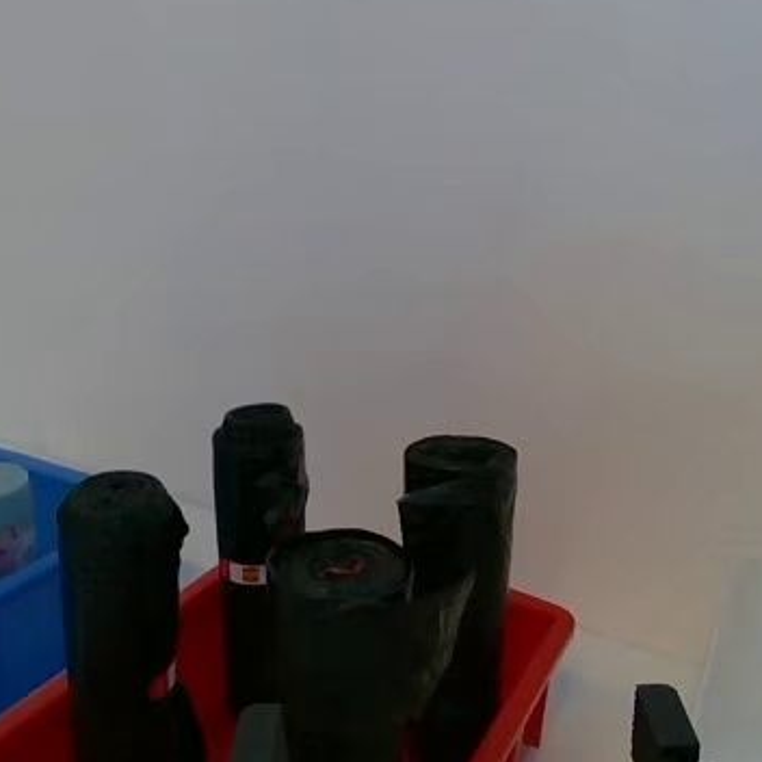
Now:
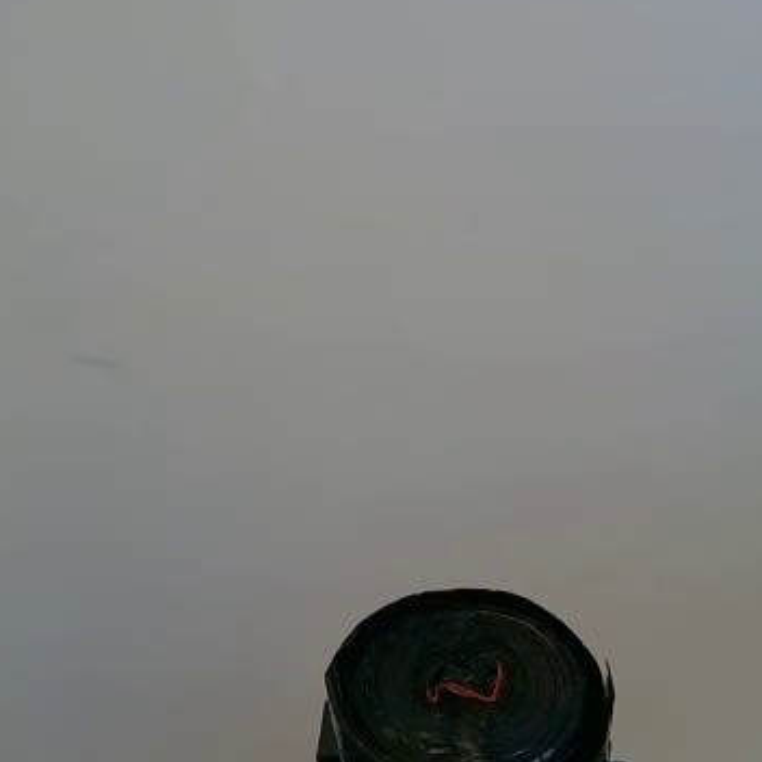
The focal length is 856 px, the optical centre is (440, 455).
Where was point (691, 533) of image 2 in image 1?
out of view
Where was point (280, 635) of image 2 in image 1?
[496, 306]
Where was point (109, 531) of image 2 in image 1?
[328, 182]
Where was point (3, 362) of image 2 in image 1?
out of view
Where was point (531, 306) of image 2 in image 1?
out of view
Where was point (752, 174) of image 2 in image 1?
out of view
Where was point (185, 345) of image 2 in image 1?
out of view
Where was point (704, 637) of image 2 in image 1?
out of view
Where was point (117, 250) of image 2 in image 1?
out of view
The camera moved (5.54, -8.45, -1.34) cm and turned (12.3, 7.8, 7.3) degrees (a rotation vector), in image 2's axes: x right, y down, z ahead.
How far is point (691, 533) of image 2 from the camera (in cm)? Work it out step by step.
In image 1: out of view, so can't triangulate
Depth by eye ≈ 42.8 cm
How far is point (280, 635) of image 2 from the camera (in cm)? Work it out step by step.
In image 1: (496, 306)
Lens distortion: small
Without the rotation = (496, 306) rotated by (-12.3, -7.8, -7.3) degrees = (372, 493)
Shift in y = 493 - 635 = -142 px
Pixels from centre = 493 - 455 = 38 px
Depth = (focal length × move down - pixels from centre × move ahead) / shift = (856 × (-8.45) - 38 × (-1.34)) / (-142) = (-7233.2 - (-50.92)) / (-142) = -7182.28 / (-142) = 50.6 cm
